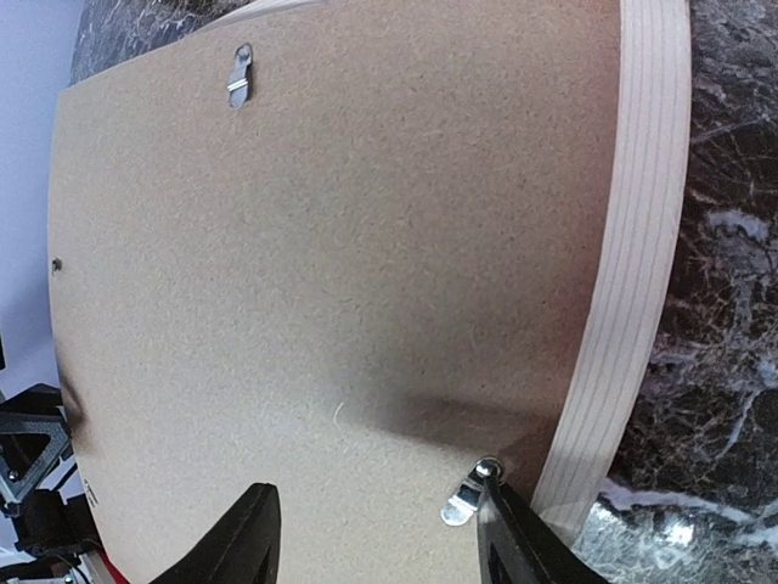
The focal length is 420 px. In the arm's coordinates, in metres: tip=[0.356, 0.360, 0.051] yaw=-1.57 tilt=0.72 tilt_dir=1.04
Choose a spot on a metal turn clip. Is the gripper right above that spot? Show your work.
Metal turn clip: at (466, 497)
Going straight down, the gripper lands at: (425, 469)
Offset right in the picture ≈ 0.013 m
Offset up in the picture ≈ -0.006 m
Picture right, in the arm's axes = (cos(yaw), sin(yaw)) = (cos(-1.57), sin(-1.57)) = (0.001, -1.000)
Picture up, in the arm's axes = (-sin(yaw), cos(yaw)) = (1.000, 0.001)
Move = offset right * picture right + offset up * picture up = 0.013 * (0.001, -1.000) + (-0.006) * (1.000, 0.001) = (-0.006, -0.013) m
Goal = tip + move = (0.356, 0.360) + (-0.006, -0.013) = (0.350, 0.347) m
Distance to move = sqrt((-0.006)^2 + (-0.013)^2) = 0.014 m
Lined up (within 0.02 m)? 0.014 < 0.02, so yes
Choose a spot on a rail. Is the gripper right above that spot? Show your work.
Rail: at (620, 304)
Going straight down, the gripper lands at: (425, 469)
Offset right in the picture ≈ 0.047 m
Offset up in the picture ≈ 0.049 m
Picture right, in the arm's axes = (cos(yaw), sin(yaw)) = (cos(-1.57), sin(-1.57)) = (0.001, -1.000)
Picture up, in the arm's axes = (-sin(yaw), cos(yaw)) = (1.000, 0.001)
Move = offset right * picture right + offset up * picture up = 0.047 * (0.001, -1.000) + 0.049 * (1.000, 0.001) = (0.049, -0.047) m
Goal = tip + move = (0.356, 0.360) + (0.049, -0.047) = (0.405, 0.313) m
Distance to move = sqrt(0.049^2 + (-0.047)^2) = 0.068 m
Lined up (within 0.02 m)? 0.068 >= 0.02, so no
